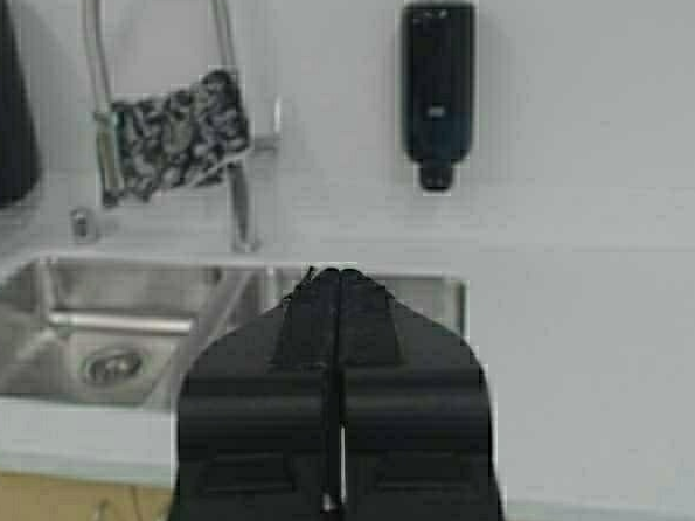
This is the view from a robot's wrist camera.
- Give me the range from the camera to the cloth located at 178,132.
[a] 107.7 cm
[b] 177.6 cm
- [a]
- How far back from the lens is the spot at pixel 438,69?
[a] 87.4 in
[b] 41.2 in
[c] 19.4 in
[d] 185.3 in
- [b]
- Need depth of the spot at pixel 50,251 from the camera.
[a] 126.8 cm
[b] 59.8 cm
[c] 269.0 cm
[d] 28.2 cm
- [a]
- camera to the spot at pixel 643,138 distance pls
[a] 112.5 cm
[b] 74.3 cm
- [a]
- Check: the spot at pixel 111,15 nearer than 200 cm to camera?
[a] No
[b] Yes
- [b]
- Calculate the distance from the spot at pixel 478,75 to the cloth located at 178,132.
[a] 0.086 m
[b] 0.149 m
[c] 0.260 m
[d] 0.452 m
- [d]
